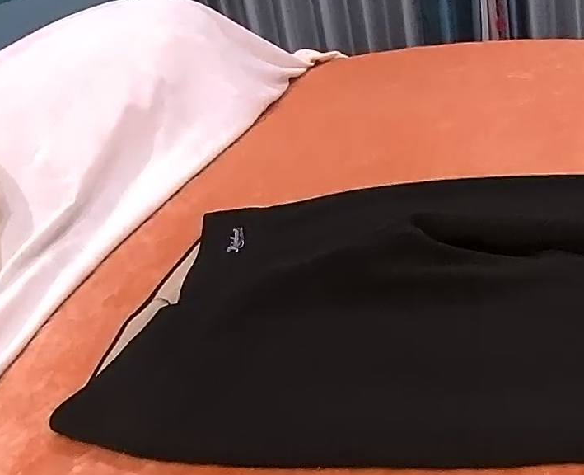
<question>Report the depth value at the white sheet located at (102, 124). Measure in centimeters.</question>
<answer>I'd estimate 77.0 cm.</answer>
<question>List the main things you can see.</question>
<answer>Black garment, orange cover, pale cloth, grey curtain-like fabric</answer>
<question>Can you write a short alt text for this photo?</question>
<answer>A dark garment lies flat on an orange surface beside a pale, draped cloth.</answer>
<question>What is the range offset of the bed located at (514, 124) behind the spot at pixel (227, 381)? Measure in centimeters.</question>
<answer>My estimate is 35.9 cm.</answer>
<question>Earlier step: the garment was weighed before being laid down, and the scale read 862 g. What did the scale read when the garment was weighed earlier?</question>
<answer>862 g</answer>
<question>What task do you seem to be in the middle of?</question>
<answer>Probably laying out or folding a garment</answer>
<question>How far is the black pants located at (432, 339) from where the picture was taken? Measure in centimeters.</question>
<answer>32.3 cm, roughly.</answer>
